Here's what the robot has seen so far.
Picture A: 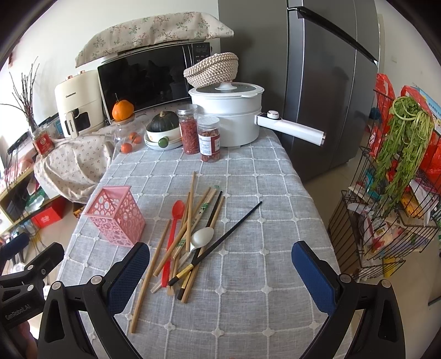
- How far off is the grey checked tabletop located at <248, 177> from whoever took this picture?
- 42.6 cm
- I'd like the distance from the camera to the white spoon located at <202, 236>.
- 29.1 cm
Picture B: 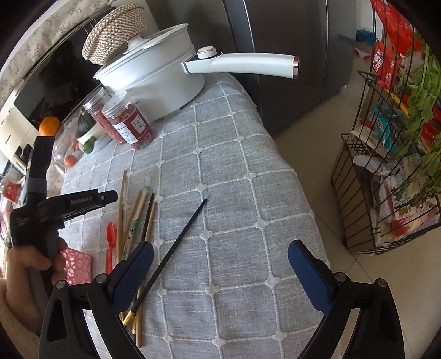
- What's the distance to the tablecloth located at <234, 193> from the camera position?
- 23.0 cm
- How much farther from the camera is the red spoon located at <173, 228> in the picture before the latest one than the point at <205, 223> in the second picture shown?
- 9.6 cm
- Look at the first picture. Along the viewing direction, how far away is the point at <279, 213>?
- 34.1 cm
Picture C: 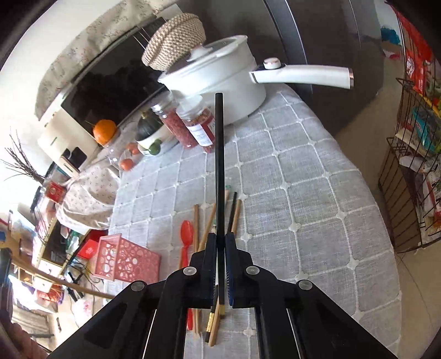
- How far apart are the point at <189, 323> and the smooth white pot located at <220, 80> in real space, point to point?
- 43.0 cm
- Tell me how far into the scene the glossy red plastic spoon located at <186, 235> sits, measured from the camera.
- 28.8 cm
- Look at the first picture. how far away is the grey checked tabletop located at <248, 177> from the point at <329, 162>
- 70.7 cm
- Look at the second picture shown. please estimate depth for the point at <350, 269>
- 38.1 cm
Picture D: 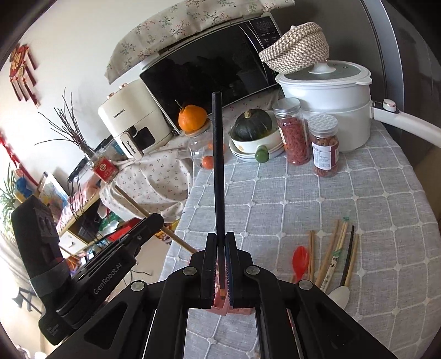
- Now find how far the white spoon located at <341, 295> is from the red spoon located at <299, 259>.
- 9.4 cm
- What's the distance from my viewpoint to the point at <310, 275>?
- 21.4 cm
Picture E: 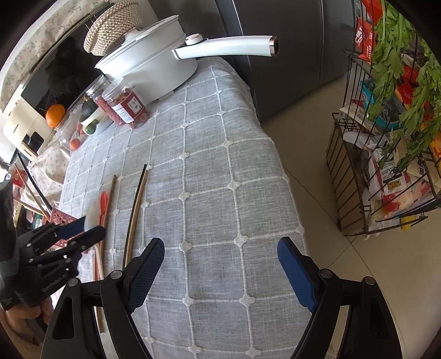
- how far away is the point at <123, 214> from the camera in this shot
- 25.9 cm
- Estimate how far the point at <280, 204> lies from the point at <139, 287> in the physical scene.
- 17.1 cm
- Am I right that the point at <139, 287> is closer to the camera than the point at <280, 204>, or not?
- Yes
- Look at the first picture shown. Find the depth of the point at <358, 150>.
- 102.3 cm
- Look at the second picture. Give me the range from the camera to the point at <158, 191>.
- 26.5 cm
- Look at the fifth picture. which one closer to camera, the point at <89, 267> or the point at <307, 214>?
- The point at <89, 267>
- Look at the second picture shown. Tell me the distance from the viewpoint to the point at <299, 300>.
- 14.9 cm
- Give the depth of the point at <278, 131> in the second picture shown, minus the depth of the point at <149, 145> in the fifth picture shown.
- 32.5 cm
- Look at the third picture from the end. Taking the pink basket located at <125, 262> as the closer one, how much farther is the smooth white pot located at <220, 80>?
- 6.1 cm
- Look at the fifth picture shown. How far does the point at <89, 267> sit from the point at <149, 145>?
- 27.9 cm
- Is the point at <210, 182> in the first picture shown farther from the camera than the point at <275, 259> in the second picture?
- Yes
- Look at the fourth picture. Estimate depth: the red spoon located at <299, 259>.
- 23.6 cm
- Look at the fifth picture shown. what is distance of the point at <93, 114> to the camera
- 32.3 cm
